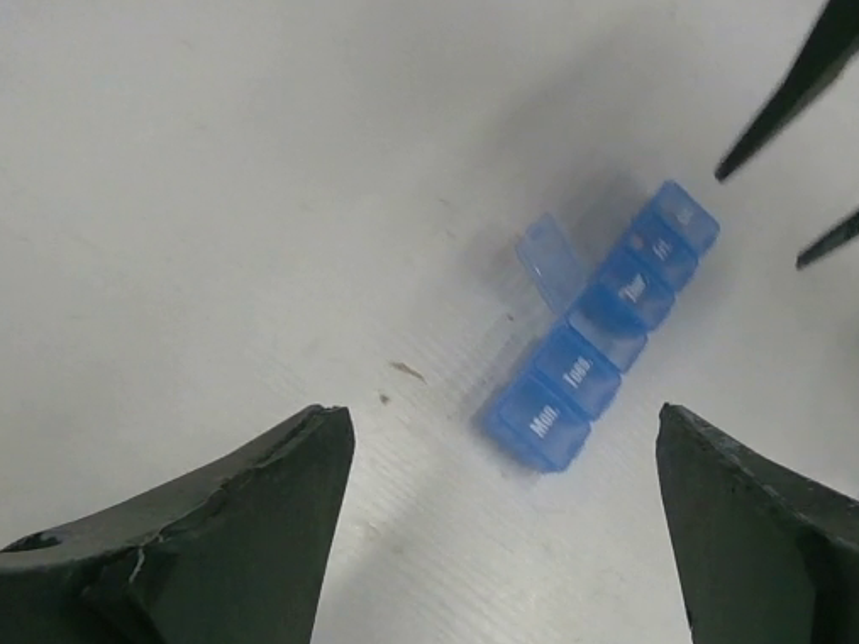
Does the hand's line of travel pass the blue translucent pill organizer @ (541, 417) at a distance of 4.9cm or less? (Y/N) N
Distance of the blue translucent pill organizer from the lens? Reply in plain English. The estimated depth of the blue translucent pill organizer from the camera is 27.6cm.
